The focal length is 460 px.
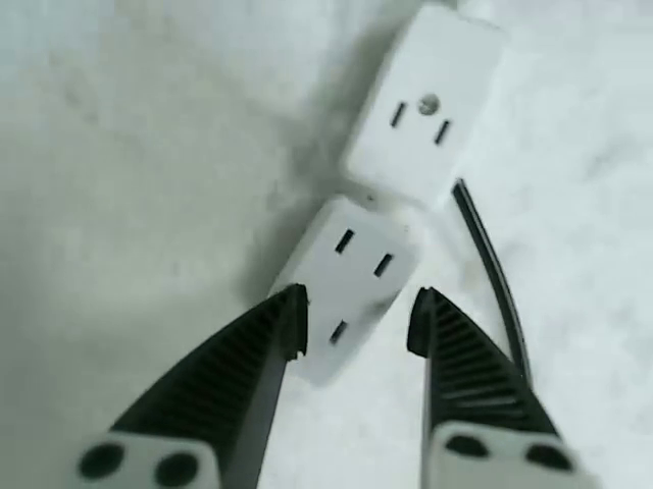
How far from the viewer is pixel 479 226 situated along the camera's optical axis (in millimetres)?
137

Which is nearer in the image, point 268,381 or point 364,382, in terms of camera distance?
point 268,381

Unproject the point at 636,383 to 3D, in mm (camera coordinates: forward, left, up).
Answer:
(144, -98, -45)

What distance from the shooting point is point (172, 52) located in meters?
0.139

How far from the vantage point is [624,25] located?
128 millimetres

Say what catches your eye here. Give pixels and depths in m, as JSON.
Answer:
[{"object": "outlet socket", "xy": [352, 267], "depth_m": 0.136}]

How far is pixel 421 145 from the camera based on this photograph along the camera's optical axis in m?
0.122

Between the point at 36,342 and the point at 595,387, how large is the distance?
0.588 ft

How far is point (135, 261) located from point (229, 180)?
1.60 inches

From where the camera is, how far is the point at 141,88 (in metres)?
0.142

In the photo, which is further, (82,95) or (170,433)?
(82,95)

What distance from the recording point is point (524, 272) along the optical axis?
13.9 centimetres

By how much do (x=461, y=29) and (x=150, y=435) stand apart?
0.115 m

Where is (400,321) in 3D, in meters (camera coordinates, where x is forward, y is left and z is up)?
(0.145, -0.025, -0.026)

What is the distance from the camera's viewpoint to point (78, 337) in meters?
0.152

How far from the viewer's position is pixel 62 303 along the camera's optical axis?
151mm

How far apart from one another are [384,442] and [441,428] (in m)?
0.080
